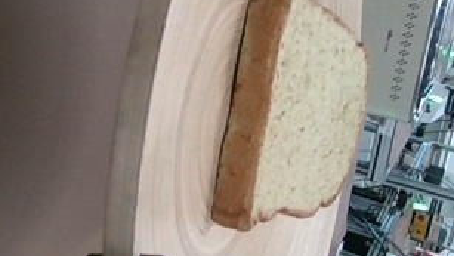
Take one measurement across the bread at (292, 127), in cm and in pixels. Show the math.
Real size ~ 9.8 cm
Endpoints: (277, 215), (315, 1)
Apparent size = sqrt((315 - 277)**2 + (215 - 1)**2) = 217 px
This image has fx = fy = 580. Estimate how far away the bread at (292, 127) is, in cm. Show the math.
Depth = focal length * real size / apparent size = 580 * 9.8 / 217 = 26.2 cm
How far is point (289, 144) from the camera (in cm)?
25.8
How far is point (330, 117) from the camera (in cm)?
29.6
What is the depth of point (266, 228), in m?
0.290
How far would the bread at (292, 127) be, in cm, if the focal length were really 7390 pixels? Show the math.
Depth = focal length * real size / apparent size = 7390 * 9.8 / 217 = 333.7 cm
